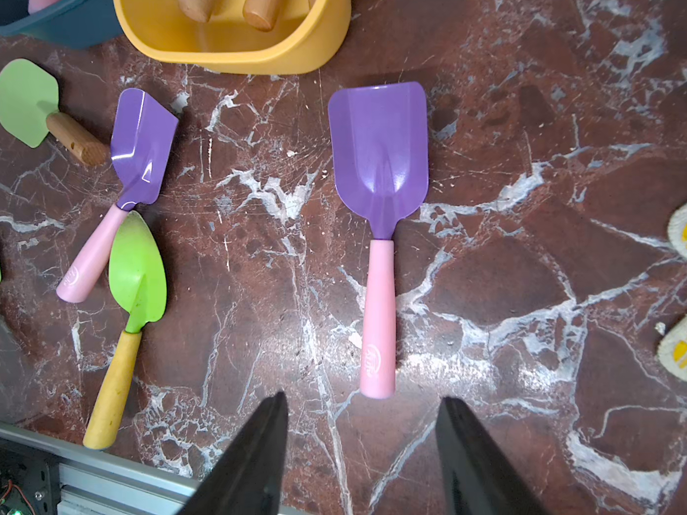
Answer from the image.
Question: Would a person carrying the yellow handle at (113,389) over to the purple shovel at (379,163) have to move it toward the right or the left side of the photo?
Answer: right

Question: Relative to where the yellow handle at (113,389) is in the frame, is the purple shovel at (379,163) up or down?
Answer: up

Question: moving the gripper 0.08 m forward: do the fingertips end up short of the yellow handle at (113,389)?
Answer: yes

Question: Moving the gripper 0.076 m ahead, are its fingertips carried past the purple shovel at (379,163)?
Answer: no

